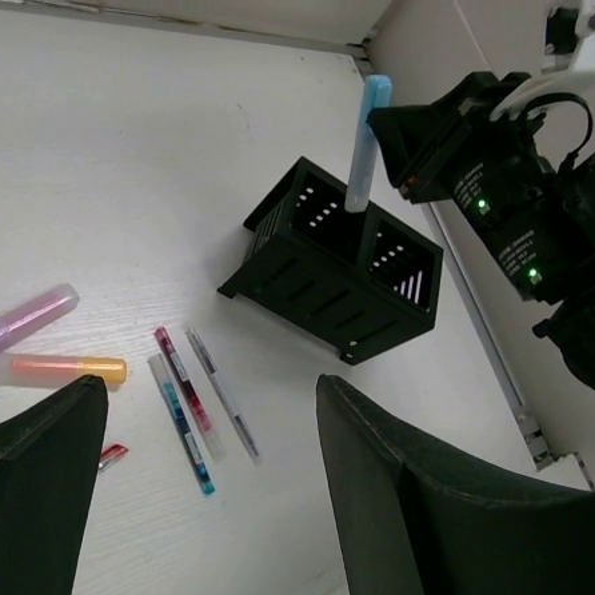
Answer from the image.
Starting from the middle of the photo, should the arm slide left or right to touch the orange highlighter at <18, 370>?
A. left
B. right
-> A.
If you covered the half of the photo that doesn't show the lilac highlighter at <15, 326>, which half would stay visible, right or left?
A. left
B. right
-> A.
